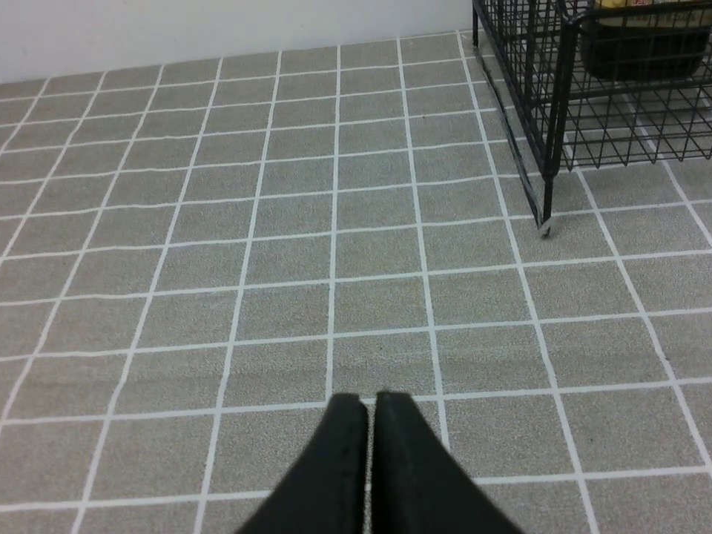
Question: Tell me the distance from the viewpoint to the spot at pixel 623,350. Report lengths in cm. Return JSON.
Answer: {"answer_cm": 29.8}

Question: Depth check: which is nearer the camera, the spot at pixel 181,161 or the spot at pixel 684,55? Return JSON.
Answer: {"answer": "spot at pixel 684,55"}

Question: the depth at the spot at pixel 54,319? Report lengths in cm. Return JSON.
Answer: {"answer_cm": 34.6}

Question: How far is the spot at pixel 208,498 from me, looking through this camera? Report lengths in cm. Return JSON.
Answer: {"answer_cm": 26.2}

